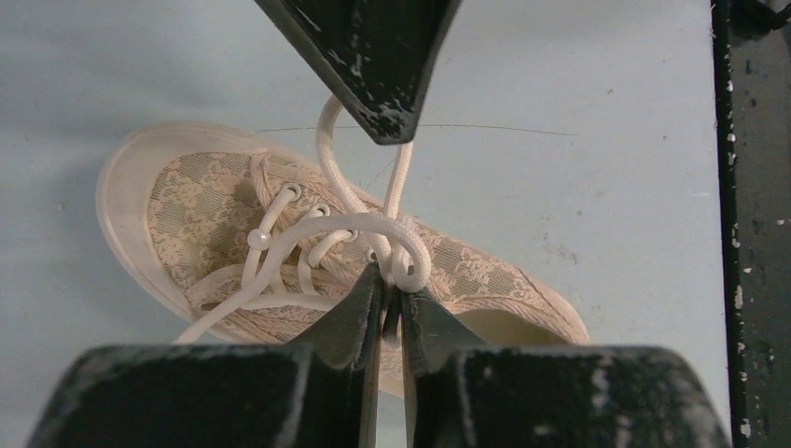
Input: Measuring the gap starting at the gripper and ending at the shoe near (193, 179), which direction would the ruler point, from the camera's view, right or left?
A: left
B: right
Output: A: left
Input: If the shoe near (193, 179) were slid straight toward the thin dark scratch near (470, 126), would it move left or right across the image?
A: right
B: left
Output: A: right
